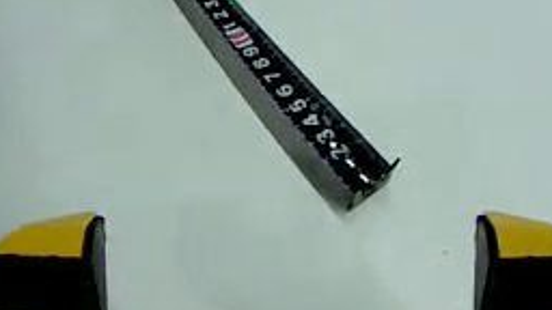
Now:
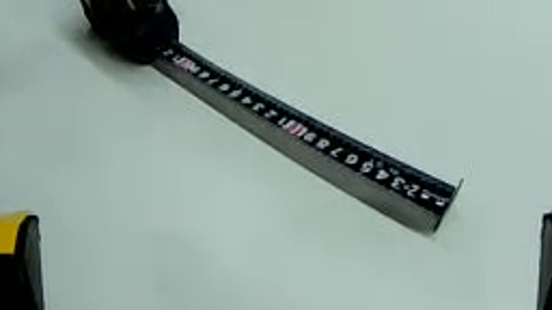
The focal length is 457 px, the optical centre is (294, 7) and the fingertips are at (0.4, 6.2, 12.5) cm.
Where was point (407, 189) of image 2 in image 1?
[333, 147]
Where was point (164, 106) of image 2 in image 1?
out of view
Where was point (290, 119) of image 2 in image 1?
[238, 25]
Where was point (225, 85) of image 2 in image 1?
out of view
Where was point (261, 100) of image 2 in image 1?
out of view
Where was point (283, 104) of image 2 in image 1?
[238, 6]
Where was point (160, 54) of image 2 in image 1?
out of view
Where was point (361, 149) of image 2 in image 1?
[300, 81]
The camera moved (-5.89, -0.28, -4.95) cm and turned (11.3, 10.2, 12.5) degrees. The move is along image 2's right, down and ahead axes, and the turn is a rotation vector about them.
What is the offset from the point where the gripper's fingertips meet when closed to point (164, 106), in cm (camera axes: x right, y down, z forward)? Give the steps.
In image 1: out of view, so can't triangulate
Depth by eye ≈ 29.1 cm
Right of the camera ≈ -8.6 cm
Down from the camera ≈ 6.6 cm
From the fingertips = (right, down, depth) - fingertips = (-8.6, 6.6, 29.1) - (0.4, 6.2, 12.5) = (-9.0, 0.4, 16.6) cm
Would the fingertips close on that exact spot? no
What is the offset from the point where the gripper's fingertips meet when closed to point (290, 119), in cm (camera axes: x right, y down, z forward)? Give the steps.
In image 1: (238, 25)
Lens distortion: small
With the camera's turn undone = (238, 25) rotated by (-11.3, -10.2, -12.5) degrees = (166, 141)
Shift in x = 166 - 290 = -124 px
Pixels from centre = 166 - 294 = -128 px
Depth = (focal length * move right - pixels from centre * move ahead) / shift = (457 * (-5.89) - (-128) * (-4.95)) / (-124) = (-2691.73 - 633.6) / (-124) = -3325.33 / (-124) = 26.8 cm
Right of the camera = (x - centre x) * depth / focal length = (290 - 294) * 26.8 / 457 = -0.2 cm
Down from the camera = (y - centre y) * depth / focal length = (119 - 7) * 26.8 / 457 = 6.6 cm
From the fingertips = (right, down, depth) - fingertips = (-0.2, 6.6, 26.8) - (0.4, 6.2, 12.5) = (-0.6, 0.4, 14.3) cm
Would the fingertips close on that exact spot? no
